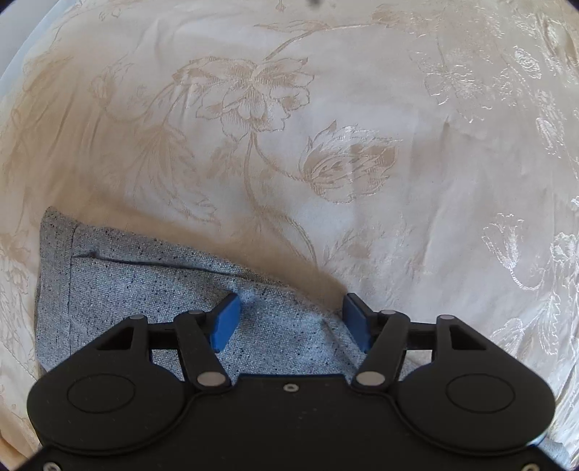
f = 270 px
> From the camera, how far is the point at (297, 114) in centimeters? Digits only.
15.7
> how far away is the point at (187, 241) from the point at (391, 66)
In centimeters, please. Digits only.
18.6
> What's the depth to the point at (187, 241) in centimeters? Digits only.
15.0
